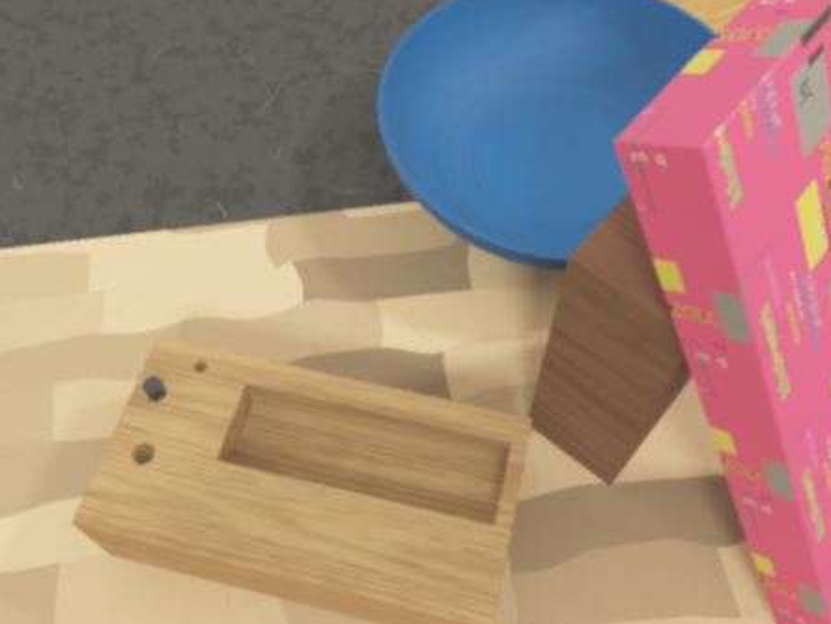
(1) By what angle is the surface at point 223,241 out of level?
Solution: Around 0 degrees.
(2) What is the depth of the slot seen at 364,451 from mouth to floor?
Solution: Around 2cm.
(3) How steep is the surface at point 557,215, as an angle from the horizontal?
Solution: Around 2 degrees.
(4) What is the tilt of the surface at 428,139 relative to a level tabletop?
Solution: Around 37 degrees.
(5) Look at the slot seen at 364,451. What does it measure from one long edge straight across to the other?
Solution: Around 3cm.
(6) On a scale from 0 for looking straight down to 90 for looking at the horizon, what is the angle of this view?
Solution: Around 30 degrees.
